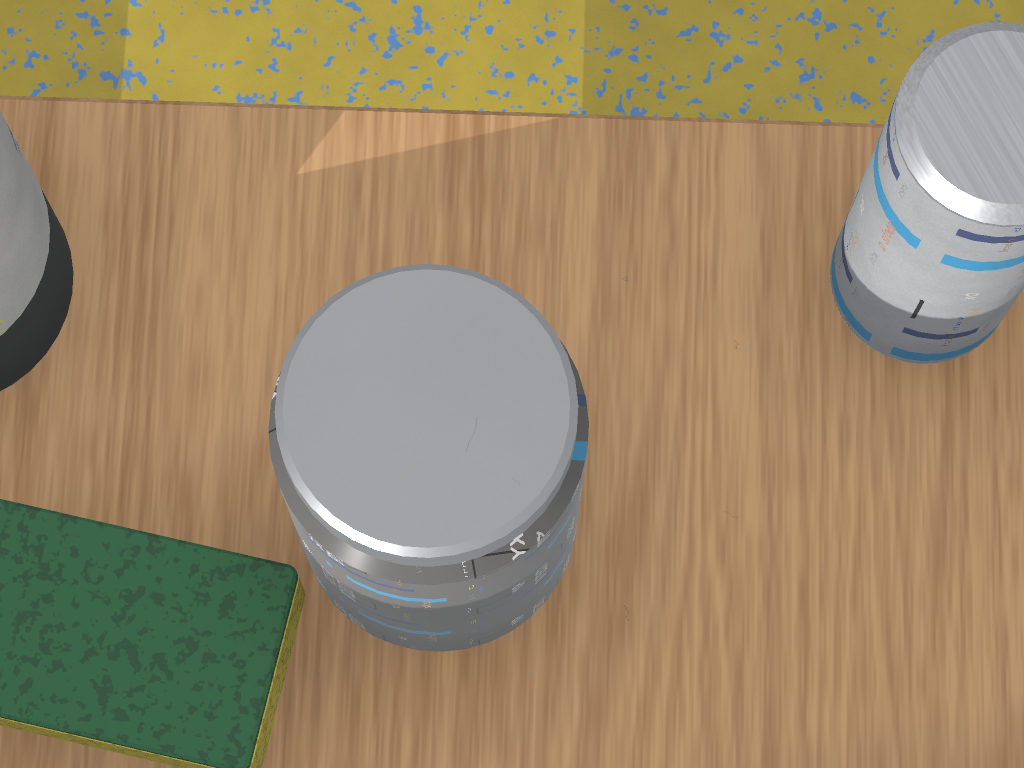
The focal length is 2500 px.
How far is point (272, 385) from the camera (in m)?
0.728
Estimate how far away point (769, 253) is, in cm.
73.9
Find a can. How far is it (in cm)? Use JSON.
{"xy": [941, 204], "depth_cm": 60.6}
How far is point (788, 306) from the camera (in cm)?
73.5
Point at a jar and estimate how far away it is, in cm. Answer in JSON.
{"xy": [431, 454], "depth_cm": 59.0}
